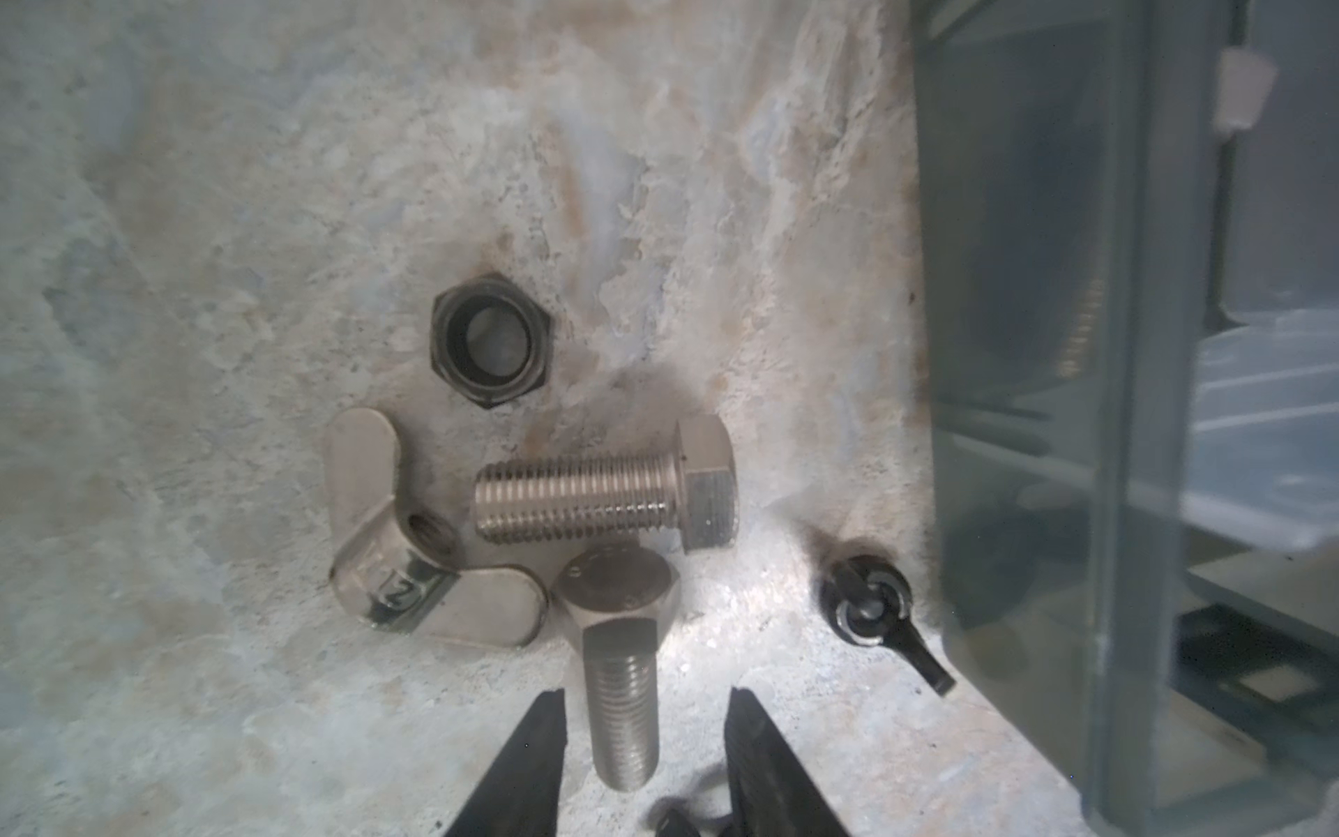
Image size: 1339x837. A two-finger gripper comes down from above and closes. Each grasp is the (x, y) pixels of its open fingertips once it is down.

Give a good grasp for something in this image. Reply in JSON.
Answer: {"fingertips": [[626, 593], [645, 328]]}

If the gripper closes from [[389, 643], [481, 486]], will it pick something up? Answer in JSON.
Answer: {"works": true}

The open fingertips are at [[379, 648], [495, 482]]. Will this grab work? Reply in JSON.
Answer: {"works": true}

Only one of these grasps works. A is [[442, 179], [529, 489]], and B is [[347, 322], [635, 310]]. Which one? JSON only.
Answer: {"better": "B", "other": "blocked"}

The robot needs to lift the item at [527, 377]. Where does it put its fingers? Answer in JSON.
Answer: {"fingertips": [[378, 323], [612, 363]]}

